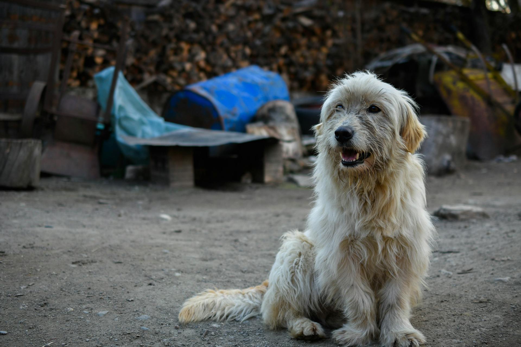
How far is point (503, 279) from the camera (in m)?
3.361
